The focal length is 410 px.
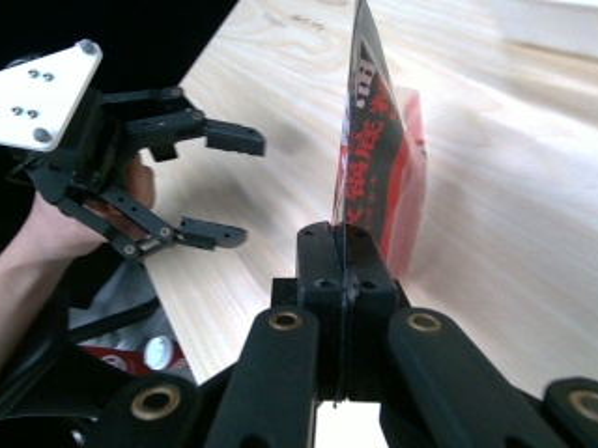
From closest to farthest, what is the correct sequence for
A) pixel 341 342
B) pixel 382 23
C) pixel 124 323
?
pixel 341 342 → pixel 382 23 → pixel 124 323

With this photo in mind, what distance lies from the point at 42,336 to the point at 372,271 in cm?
38.6

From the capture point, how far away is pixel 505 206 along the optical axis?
20.4 cm

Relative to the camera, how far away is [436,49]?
0.262 metres

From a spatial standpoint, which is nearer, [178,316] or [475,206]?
[475,206]

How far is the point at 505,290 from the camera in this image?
0.191m

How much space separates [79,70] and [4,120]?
42mm

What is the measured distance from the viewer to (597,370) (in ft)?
0.529

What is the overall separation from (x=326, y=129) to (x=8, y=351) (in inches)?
13.36

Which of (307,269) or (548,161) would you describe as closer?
(307,269)

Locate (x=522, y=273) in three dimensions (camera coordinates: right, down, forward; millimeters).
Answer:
(103, 23, 189)

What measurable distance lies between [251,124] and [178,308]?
16.9 cm

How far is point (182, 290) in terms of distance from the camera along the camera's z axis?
334 mm

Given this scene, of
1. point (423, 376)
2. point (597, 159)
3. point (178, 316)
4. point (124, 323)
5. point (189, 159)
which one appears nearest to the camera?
point (423, 376)

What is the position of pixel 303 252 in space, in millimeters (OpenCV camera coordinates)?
(1, 7, 94)

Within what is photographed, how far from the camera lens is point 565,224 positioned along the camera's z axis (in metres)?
0.185

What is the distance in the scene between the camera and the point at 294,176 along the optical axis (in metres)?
0.301

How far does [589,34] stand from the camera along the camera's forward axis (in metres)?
0.182

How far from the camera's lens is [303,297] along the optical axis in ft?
0.257

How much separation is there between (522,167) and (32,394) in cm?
45.7

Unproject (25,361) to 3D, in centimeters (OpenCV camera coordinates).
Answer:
(-24.8, 12.4, 35.8)

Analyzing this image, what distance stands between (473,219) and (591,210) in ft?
0.162
